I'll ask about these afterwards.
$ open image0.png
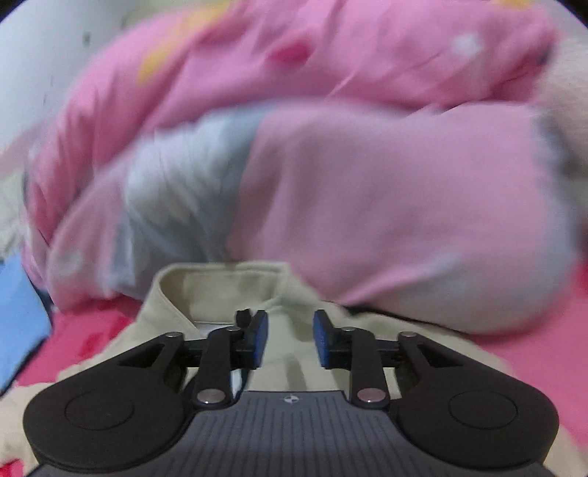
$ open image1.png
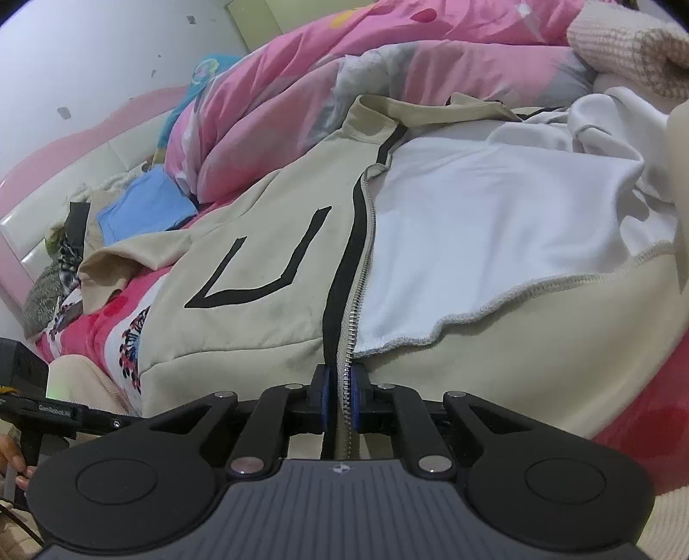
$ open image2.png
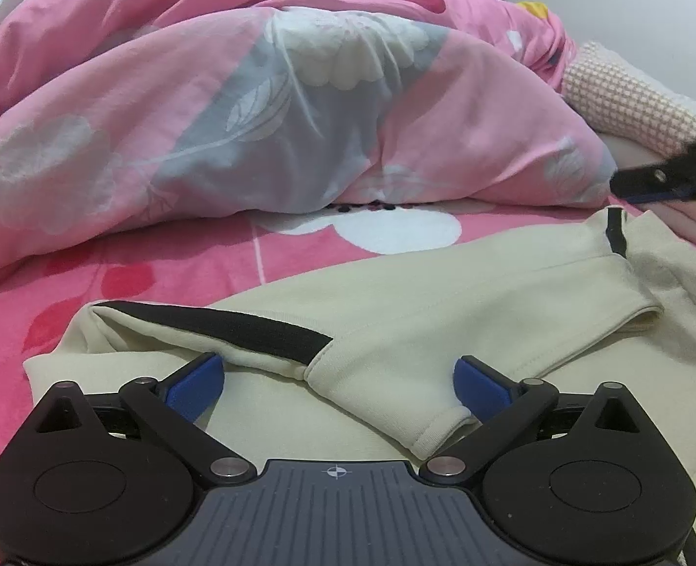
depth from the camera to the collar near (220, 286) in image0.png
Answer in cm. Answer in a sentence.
The z-distance from the camera to the collar near (220, 286) in image0.png is 22.1 cm.

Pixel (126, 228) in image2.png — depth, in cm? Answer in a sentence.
The depth of pixel (126, 228) in image2.png is 24.9 cm.

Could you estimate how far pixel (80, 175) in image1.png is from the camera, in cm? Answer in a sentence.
The z-distance from the camera to pixel (80, 175) in image1.png is 94.6 cm.

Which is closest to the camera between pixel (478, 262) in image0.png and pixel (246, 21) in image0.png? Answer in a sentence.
Measured from the camera, the closer of pixel (478, 262) in image0.png and pixel (246, 21) in image0.png is pixel (478, 262) in image0.png.

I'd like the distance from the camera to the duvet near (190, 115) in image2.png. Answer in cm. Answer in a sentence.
The picture puts the duvet near (190, 115) in image2.png at a depth of 21.5 cm.

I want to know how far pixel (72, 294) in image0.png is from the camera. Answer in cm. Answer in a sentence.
The camera is separated from pixel (72, 294) in image0.png by 36.2 cm.

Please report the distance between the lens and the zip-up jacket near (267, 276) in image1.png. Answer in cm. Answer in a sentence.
The zip-up jacket near (267, 276) in image1.png lies at roughly 25.3 cm from the camera.

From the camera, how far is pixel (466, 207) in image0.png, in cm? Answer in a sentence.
Looking through the camera, pixel (466, 207) in image0.png is about 14.2 cm away.

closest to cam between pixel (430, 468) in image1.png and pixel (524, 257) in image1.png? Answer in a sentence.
Between pixel (524, 257) in image1.png and pixel (430, 468) in image1.png, the nearer to the camera turns out to be pixel (430, 468) in image1.png.

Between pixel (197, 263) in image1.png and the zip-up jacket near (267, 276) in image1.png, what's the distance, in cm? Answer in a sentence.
The distance separating pixel (197, 263) in image1.png and the zip-up jacket near (267, 276) in image1.png is roughly 12.4 cm.

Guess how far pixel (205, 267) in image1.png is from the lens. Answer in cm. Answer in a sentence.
Pixel (205, 267) in image1.png sits 31.3 cm from the camera.

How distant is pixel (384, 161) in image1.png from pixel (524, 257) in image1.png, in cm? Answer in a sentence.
Between pixel (524, 257) in image1.png and pixel (384, 161) in image1.png, the distance is 29.2 cm.

